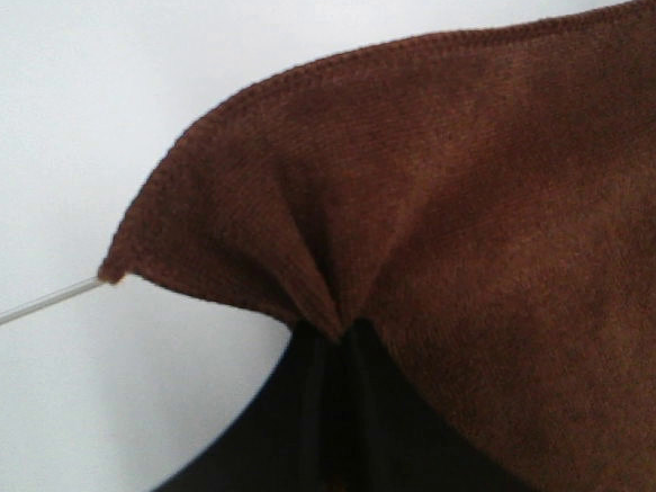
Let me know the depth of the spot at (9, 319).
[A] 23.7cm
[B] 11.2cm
A
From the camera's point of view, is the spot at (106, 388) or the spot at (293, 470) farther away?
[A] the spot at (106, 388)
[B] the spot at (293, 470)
A
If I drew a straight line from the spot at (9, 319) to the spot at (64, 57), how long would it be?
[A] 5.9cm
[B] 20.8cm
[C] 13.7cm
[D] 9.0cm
C
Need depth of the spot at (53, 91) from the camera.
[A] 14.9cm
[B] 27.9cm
B
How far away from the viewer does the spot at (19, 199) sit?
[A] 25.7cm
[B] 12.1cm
A
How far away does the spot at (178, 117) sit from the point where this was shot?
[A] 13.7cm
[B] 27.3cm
B
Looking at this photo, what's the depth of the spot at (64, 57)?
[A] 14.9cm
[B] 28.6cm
B
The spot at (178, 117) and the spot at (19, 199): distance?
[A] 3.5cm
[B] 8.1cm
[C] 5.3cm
B
